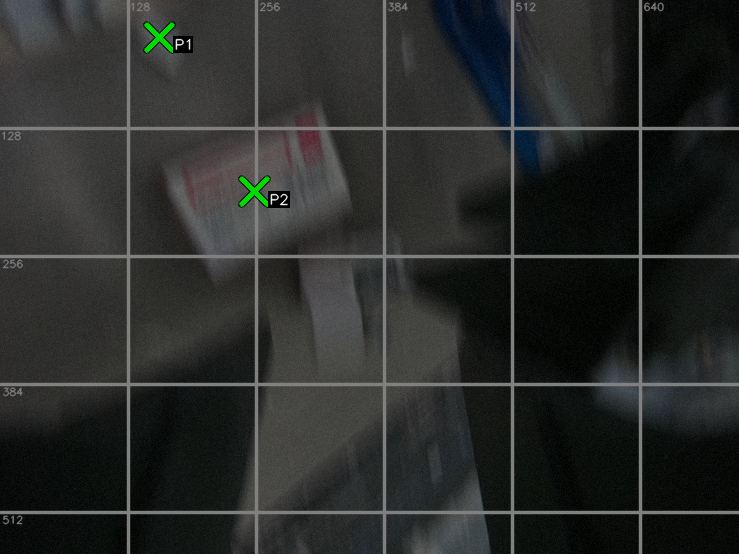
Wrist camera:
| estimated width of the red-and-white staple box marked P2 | 37 mm |
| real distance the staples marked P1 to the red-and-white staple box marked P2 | 59 mm |
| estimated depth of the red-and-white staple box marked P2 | 167 mm |
